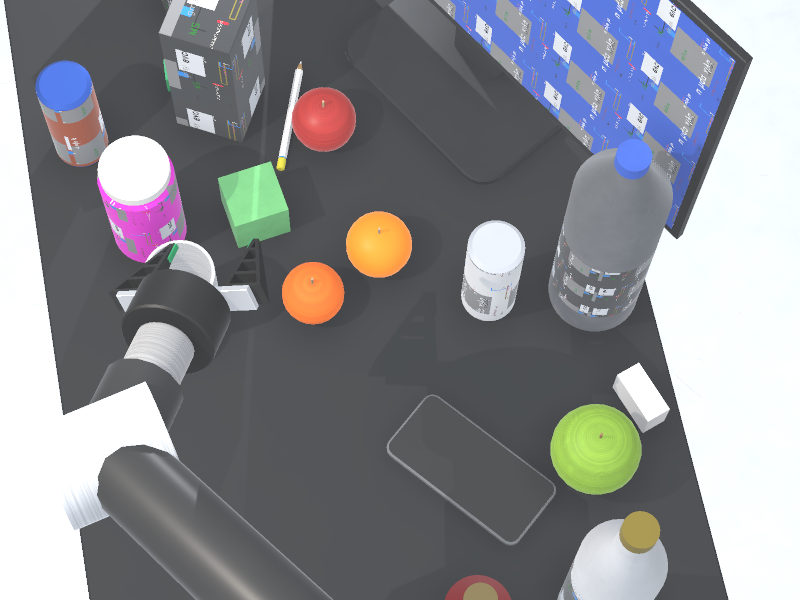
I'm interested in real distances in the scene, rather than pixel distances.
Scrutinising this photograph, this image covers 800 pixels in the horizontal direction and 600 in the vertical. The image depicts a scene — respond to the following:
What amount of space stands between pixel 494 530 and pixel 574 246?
0.281m

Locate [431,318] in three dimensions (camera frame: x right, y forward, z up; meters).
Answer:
(0.031, 1.879, -0.018)

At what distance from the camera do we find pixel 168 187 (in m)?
1.776

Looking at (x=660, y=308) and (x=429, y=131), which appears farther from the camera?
(x=660, y=308)

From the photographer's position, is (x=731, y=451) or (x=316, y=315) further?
(x=731, y=451)

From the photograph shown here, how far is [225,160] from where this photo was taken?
1.935 m

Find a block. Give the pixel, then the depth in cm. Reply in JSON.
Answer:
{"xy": [254, 204], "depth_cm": 185.9}

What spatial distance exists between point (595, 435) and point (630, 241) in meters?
0.199

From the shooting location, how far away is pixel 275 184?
1.867 m

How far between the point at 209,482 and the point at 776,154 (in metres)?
1.227

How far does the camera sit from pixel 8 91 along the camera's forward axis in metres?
2.753

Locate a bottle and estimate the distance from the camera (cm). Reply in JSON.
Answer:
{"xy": [609, 236], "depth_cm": 165.9}

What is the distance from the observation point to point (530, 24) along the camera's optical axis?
176.6 centimetres

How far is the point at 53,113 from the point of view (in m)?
1.817

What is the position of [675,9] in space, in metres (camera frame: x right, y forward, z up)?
(0.219, 1.529, 0.231)

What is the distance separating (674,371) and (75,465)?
1.388 metres

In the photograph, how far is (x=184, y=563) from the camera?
130.9 cm

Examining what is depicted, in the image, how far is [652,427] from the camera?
72.55 inches

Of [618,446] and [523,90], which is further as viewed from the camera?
[523,90]
